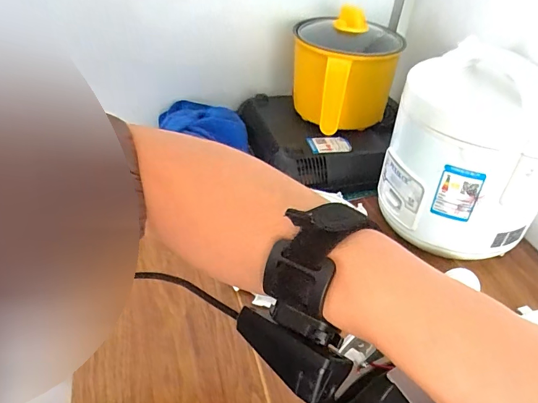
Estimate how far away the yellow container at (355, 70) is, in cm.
62.6
